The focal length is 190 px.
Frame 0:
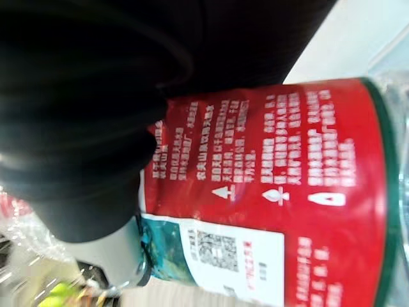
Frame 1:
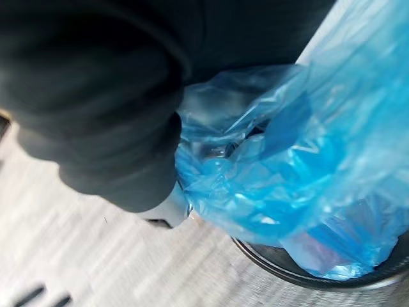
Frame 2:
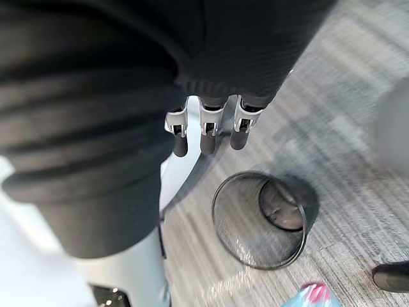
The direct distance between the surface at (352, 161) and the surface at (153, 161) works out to 0.583m.
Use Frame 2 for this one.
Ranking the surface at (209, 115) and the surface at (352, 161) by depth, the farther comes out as the surface at (352, 161).
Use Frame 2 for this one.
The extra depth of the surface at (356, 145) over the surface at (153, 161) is 0.415m.
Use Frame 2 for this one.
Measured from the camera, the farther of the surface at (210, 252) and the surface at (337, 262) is the surface at (210, 252).
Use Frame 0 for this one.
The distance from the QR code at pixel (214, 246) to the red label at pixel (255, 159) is 0.031m.
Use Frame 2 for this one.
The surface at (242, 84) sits 0.077m from the camera.
